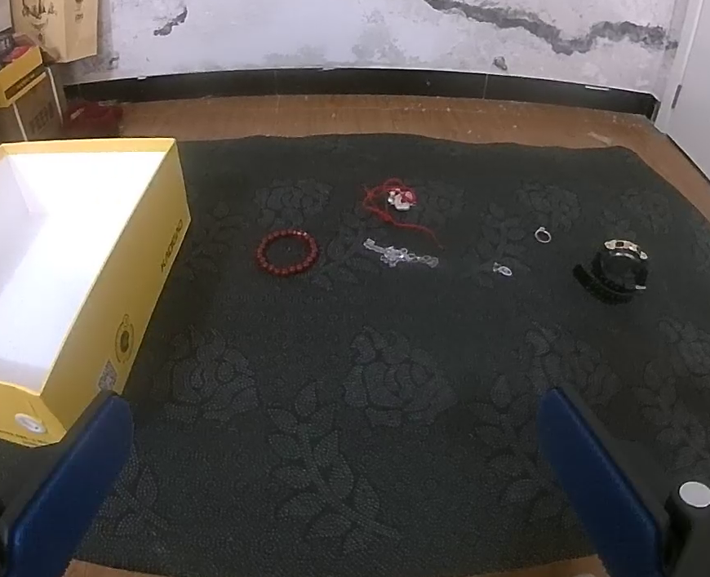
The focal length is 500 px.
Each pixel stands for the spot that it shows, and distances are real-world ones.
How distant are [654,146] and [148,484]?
202.5 centimetres

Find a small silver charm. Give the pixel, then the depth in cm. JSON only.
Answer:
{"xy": [501, 271], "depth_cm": 51.0}

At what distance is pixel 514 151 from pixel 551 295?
28.8 cm

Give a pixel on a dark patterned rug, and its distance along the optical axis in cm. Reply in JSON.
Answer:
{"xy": [345, 400], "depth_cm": 40.2}

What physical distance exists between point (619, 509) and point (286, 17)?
1.806m

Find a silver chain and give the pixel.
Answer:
[399, 254]

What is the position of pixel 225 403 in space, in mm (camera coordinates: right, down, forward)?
(-105, 95, 392)

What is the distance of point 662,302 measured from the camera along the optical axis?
1.598 feet

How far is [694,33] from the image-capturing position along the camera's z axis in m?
1.431

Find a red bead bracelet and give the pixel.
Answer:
(288, 254)

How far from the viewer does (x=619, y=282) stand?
18.59 inches

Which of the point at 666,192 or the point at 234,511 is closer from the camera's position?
the point at 234,511

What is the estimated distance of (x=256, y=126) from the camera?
159.8 cm

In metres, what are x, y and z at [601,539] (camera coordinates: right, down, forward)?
(0.047, 0.049, 0.078)

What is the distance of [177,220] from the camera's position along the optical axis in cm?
49.6

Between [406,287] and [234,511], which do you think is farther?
[406,287]

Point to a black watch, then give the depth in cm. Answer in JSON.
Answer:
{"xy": [611, 272], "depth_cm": 47.8}

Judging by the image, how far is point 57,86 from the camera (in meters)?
1.405

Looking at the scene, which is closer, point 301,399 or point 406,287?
point 301,399

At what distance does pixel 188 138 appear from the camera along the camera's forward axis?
1547 millimetres

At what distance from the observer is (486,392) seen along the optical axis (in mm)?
410

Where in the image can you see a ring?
[542, 235]

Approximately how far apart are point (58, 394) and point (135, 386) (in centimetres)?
11.3
